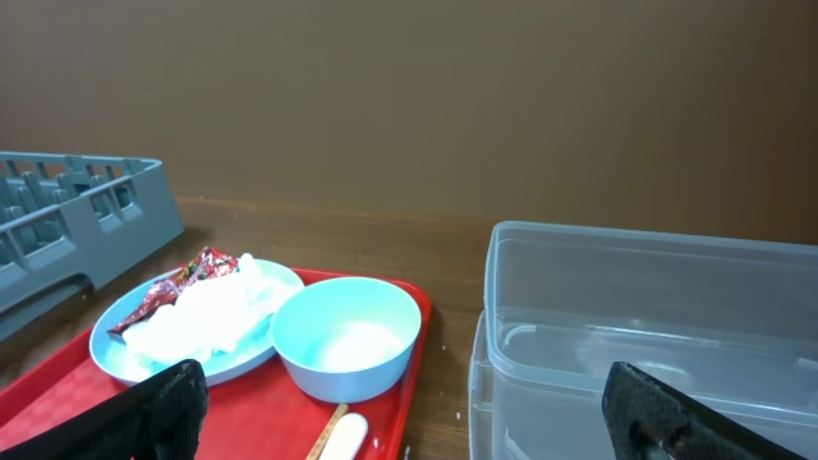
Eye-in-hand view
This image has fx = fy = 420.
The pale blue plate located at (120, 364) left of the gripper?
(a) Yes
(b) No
(a)
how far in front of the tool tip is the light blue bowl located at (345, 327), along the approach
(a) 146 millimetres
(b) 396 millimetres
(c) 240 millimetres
(c)
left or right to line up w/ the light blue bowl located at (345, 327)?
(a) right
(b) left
(b)
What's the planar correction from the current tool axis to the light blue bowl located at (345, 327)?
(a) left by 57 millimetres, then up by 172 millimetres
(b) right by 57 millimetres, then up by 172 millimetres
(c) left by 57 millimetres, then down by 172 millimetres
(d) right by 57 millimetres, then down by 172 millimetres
(c)
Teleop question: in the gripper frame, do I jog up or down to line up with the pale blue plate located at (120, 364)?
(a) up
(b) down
(b)
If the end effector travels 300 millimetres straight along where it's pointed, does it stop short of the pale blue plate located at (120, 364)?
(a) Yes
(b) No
(b)
